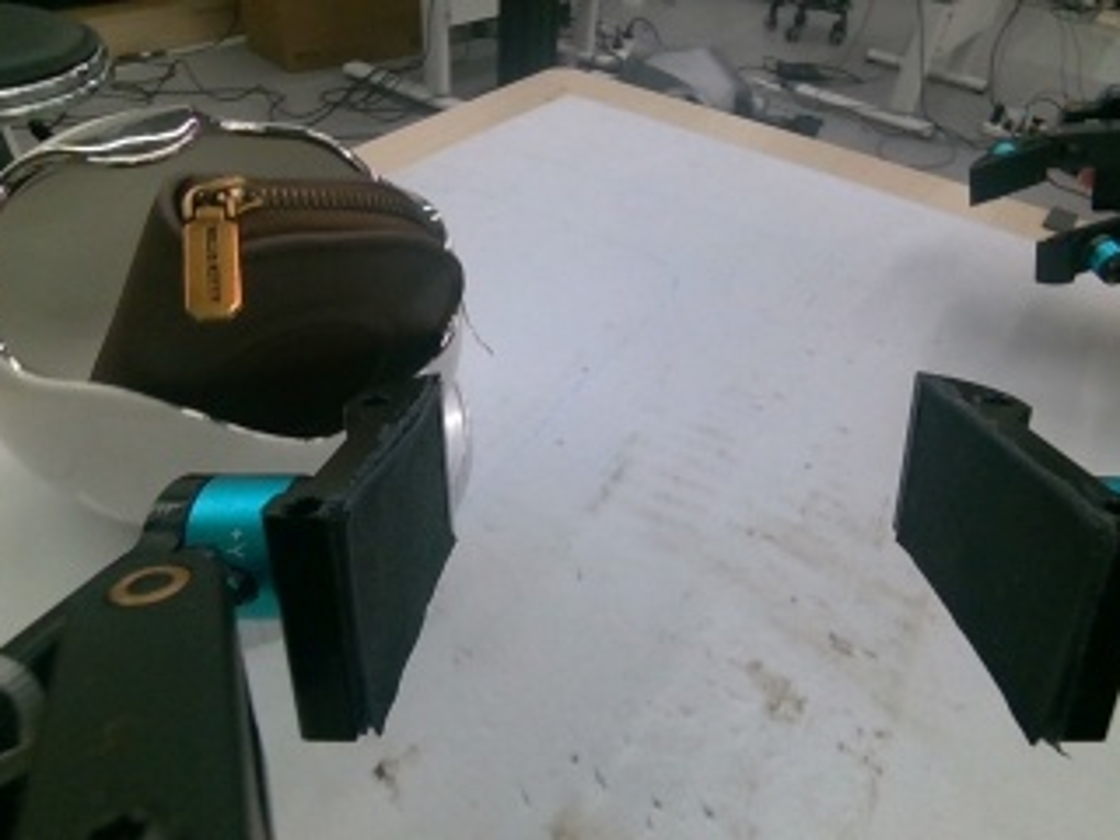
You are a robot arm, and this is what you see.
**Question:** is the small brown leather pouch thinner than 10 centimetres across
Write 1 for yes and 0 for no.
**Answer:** 1

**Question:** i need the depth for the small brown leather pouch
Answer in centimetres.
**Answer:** Roughly 17.8 centimetres.

